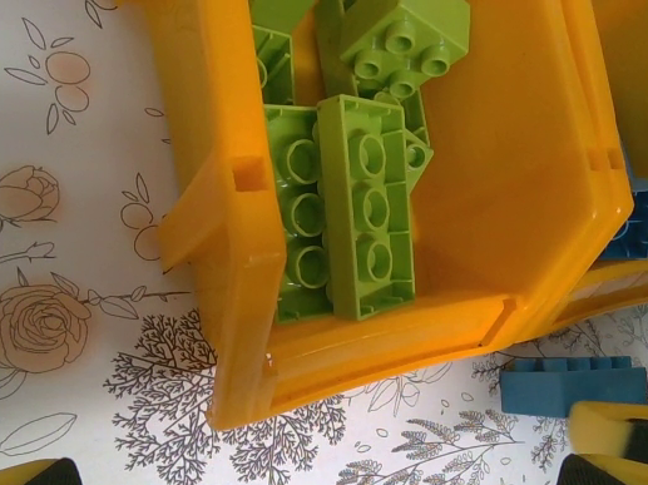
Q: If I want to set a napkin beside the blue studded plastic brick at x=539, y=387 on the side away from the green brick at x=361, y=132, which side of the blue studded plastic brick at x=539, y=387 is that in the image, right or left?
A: right
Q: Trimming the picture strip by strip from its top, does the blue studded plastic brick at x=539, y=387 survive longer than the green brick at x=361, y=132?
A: yes
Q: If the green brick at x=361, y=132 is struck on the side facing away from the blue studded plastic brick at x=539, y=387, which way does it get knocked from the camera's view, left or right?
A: right
